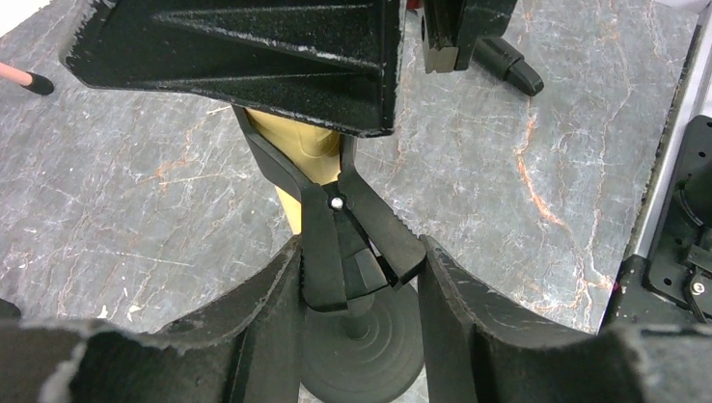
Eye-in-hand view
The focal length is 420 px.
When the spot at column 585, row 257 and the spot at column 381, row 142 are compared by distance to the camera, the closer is the spot at column 585, row 257.
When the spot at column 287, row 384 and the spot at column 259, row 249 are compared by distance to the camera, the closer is the spot at column 287, row 384.
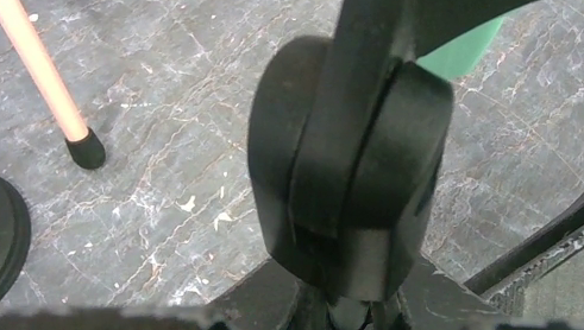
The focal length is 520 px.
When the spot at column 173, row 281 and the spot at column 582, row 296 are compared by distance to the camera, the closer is the spot at column 582, row 296.
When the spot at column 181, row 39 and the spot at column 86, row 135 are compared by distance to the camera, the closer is the spot at column 86, row 135.
